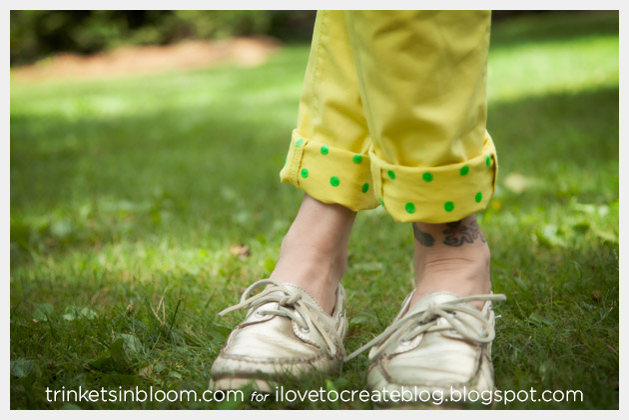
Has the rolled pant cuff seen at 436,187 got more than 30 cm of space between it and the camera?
yep
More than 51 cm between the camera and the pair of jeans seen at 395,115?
yep
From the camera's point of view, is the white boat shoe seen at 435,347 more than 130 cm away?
nope
